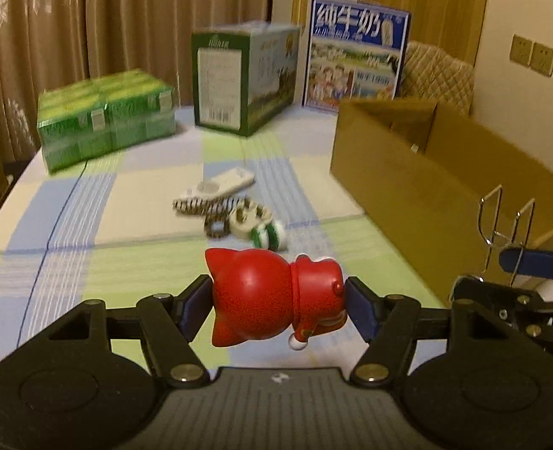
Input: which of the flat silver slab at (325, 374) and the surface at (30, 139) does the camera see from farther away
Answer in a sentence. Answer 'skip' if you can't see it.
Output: skip
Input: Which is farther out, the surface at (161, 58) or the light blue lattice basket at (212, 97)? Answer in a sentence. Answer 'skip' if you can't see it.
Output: skip
